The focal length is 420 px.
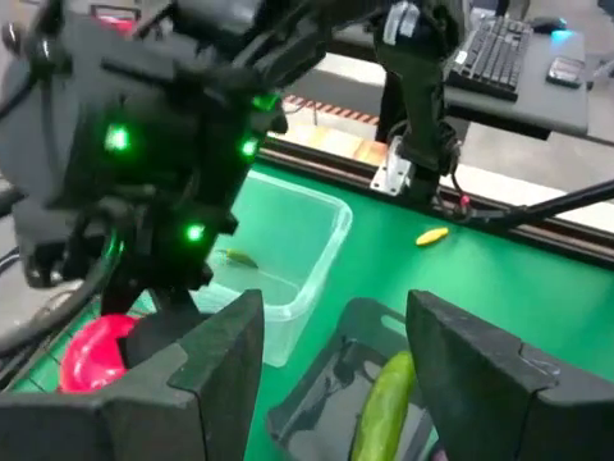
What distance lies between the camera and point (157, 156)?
7.22 inches

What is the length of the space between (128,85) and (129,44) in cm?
1.8

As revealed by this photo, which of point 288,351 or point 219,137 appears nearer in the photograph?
point 219,137

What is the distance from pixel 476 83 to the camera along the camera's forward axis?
91.9 centimetres

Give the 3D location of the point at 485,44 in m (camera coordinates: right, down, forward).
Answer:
(0.462, -0.483, 1.082)

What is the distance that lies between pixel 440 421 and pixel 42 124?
0.17m

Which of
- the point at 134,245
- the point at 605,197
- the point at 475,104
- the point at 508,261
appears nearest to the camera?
the point at 134,245

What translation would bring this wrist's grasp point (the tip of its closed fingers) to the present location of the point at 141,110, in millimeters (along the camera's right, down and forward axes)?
(-76, -69, 58)

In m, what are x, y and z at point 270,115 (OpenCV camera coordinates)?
(-0.021, -0.066, 0.240)

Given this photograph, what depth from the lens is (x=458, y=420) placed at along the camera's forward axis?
0.08 meters

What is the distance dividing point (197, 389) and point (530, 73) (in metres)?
1.19

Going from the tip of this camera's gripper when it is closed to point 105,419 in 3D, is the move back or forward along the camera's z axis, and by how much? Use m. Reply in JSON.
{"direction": "back", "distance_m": 0.074}

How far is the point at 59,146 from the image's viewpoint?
0.511 feet

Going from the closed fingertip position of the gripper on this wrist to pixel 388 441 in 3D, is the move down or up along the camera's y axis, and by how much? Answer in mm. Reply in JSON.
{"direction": "down", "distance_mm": 191}

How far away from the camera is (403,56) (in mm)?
427

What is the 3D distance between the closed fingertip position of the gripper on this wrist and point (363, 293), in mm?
501

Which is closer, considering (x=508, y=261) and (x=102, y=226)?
(x=102, y=226)

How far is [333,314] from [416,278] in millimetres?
145

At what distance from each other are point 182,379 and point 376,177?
72.7 cm

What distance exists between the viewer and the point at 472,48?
1.05 m

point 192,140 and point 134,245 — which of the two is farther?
point 134,245

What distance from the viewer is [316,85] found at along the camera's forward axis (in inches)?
117.93

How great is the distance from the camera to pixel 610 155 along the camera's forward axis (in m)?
2.55

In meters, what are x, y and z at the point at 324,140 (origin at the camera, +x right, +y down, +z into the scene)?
(0.035, -0.189, 0.873)

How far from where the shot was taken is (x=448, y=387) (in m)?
0.08

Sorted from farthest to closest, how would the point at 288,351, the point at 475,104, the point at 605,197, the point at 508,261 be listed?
the point at 475,104 → the point at 508,261 → the point at 605,197 → the point at 288,351

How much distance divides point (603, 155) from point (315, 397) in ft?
9.22
